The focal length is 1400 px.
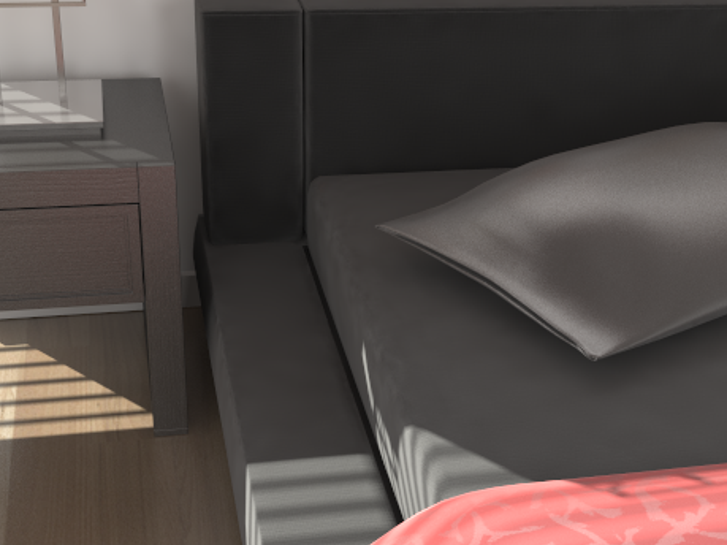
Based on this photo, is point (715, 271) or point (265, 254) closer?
point (715, 271)

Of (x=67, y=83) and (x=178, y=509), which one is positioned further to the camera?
(x=67, y=83)

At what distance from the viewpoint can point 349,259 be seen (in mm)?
1938

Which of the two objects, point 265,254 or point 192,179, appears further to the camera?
point 192,179

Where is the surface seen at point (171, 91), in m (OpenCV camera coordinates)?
(-0.31, -0.30, 2.34)

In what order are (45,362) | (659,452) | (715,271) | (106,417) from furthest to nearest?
(45,362) → (106,417) → (715,271) → (659,452)

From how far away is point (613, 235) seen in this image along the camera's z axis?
5.68ft

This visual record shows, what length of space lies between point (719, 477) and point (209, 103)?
108 cm

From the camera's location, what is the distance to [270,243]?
7.48 ft

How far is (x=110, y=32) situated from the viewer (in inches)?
89.9

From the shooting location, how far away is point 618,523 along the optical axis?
1310 millimetres

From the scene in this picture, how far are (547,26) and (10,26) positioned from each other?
33.0 inches

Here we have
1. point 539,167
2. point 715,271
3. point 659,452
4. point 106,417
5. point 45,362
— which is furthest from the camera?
point 45,362

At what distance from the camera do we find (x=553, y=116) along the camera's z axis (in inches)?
89.4

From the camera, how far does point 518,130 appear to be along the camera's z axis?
7.45 feet

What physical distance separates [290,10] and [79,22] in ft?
1.20

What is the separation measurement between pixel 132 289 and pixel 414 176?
1.62 feet

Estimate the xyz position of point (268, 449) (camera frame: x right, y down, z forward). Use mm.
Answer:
(-115, 215, 1716)

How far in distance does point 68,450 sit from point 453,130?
0.77 m

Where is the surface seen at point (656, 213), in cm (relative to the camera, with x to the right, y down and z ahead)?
(37, -8, 177)

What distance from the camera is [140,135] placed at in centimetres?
203

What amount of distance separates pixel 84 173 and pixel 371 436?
0.52 m

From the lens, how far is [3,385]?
2232 millimetres
